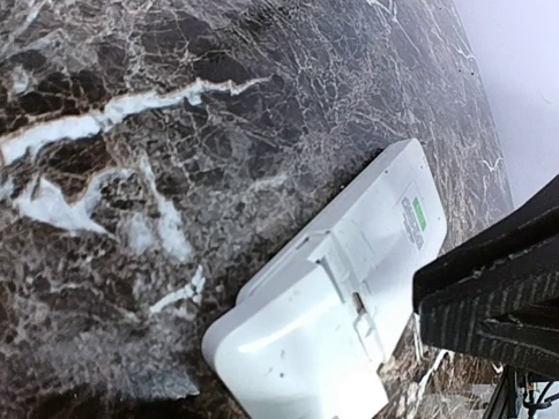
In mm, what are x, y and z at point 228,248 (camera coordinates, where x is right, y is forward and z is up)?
(-14, 106, -11)

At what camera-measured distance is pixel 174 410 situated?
0.271 ft

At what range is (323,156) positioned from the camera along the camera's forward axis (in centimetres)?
15.1

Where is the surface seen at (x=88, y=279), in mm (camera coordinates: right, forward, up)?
(-40, 75, -14)

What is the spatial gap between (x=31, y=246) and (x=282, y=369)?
0.063m

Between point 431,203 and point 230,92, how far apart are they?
0.112m

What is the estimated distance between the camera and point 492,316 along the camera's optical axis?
90 millimetres

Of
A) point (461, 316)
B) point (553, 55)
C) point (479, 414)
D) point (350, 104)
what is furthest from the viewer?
point (553, 55)

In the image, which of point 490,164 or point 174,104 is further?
point 490,164

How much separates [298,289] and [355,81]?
0.127 metres

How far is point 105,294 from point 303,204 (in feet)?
0.249

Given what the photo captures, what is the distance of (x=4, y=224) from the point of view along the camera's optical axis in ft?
0.208

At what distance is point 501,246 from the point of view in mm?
90

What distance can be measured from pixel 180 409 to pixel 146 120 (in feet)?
0.233

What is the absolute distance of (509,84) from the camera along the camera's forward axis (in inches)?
23.83

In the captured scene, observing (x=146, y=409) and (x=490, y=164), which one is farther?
(x=490, y=164)

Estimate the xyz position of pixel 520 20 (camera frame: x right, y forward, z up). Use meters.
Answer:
(0.438, 0.576, 0.350)

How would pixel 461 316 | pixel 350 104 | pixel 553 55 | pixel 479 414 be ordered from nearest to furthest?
pixel 461 316, pixel 350 104, pixel 479 414, pixel 553 55

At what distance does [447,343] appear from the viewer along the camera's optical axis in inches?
3.58

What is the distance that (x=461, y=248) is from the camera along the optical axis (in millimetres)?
95

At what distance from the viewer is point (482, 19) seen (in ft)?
2.032

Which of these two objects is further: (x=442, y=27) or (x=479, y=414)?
(x=442, y=27)

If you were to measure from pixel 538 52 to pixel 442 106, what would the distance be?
451mm
